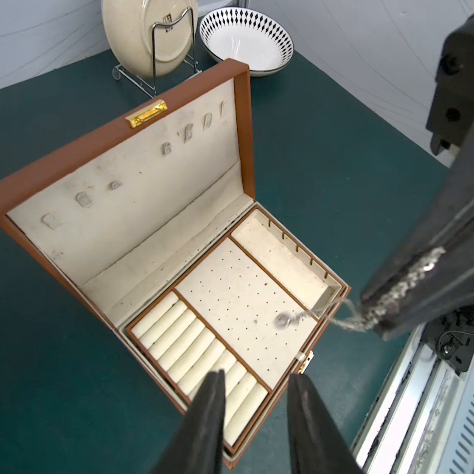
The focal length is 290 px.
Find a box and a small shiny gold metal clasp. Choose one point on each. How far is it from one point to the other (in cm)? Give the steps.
Box: pixel (137, 214), depth ≈ 27.3 cm
Small shiny gold metal clasp: pixel (137, 119), depth ≈ 20.9 cm
Offset across the image ≈ 6.8 cm
Depth offset = 27.3 - 20.9 = 6.4 cm
Distance = √(offset across the image² + depth offset²) = √(6.8² + 6.4²) = 9.3 cm
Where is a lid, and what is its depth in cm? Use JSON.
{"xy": [108, 206], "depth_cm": 24.2}
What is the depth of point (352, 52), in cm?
65.0
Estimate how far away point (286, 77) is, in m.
0.632
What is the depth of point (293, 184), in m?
0.500
